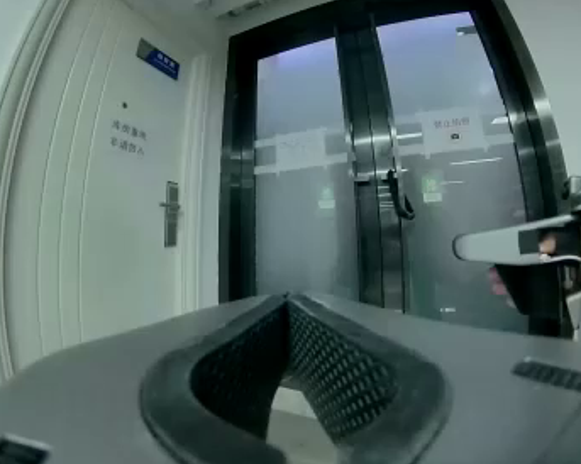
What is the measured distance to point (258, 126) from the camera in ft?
5.267

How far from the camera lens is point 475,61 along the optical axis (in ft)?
3.443

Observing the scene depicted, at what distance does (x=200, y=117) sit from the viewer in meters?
1.340

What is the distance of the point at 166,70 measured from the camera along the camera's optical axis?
1.116 metres

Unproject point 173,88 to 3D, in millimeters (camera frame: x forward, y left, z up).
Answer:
(1179, 654, 768)

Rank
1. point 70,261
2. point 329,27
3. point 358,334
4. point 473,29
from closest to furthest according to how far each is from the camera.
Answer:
point 358,334
point 70,261
point 473,29
point 329,27

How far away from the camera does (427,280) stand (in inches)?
48.42

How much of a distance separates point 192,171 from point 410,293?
52.04 inches

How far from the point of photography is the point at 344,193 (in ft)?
4.565

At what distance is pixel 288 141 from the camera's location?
59.83 inches

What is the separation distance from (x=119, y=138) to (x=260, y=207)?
2.991 ft

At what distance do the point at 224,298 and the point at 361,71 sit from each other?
1609 mm

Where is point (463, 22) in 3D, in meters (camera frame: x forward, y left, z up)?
(1.039, -1.079, 1.183)

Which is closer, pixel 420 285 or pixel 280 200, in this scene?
pixel 420 285

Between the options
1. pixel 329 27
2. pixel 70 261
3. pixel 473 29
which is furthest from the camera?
pixel 329 27

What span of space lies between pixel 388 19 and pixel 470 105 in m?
0.769

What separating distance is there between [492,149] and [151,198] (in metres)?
1.723

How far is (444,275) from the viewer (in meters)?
1.197

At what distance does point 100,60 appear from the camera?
2.533ft

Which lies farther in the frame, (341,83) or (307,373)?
(341,83)

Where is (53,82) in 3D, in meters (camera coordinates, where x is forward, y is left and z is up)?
(0.624, 0.895, 0.505)

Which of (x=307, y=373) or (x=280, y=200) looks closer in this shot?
(x=307, y=373)

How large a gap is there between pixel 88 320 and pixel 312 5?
7.137 feet
